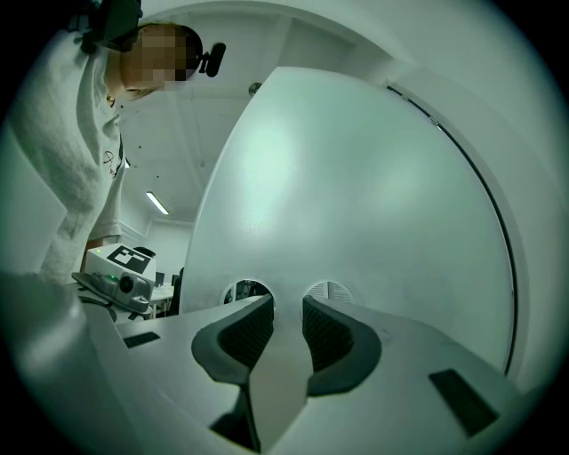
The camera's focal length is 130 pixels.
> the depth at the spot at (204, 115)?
1.49m
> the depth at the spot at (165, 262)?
4.35m
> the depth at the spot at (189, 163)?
2.35m
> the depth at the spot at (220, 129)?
1.79m
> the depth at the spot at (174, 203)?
3.74m
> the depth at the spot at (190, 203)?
3.89m
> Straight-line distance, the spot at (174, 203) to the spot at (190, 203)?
0.60m
